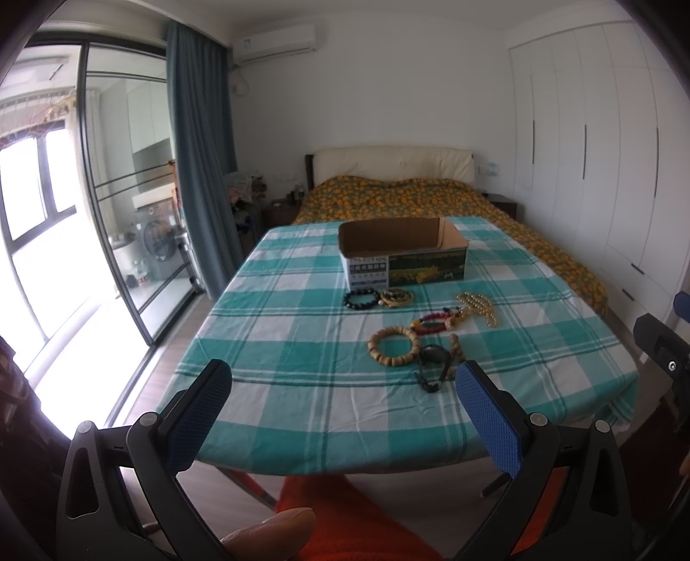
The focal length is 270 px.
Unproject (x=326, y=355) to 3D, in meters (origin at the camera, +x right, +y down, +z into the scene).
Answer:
(-0.027, 0.112, 0.422)

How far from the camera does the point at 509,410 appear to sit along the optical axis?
0.07m

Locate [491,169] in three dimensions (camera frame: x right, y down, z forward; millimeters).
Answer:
(1693, -1326, 2481)

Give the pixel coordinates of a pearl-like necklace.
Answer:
[479, 306]

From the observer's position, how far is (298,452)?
0.906 ft

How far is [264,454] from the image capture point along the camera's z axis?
274 mm

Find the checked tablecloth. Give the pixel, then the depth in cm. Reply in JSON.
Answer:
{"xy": [276, 345], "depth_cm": 44.8}

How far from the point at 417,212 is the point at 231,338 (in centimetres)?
185.2

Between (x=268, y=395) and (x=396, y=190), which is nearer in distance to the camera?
(x=268, y=395)

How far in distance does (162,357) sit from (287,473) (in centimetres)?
171.0

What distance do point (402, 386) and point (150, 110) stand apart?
3131mm

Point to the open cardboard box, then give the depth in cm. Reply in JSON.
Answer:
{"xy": [403, 255], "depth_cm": 53.8}

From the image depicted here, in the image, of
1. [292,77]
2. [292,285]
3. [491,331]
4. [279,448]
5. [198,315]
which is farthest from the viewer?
[292,77]

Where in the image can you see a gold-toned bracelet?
[396, 297]

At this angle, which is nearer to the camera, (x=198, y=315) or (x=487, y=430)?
(x=487, y=430)

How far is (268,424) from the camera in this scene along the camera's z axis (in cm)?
31.2

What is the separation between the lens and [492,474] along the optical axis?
0.72 m

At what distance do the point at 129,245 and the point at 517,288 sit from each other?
3.19m

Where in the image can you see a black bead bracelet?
(361, 299)

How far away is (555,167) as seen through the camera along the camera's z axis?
1.73m

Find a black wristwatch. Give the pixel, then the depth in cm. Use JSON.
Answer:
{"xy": [432, 367], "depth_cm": 37.6}

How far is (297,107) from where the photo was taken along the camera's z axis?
2.24 metres

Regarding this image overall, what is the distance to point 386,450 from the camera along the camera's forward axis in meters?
0.27
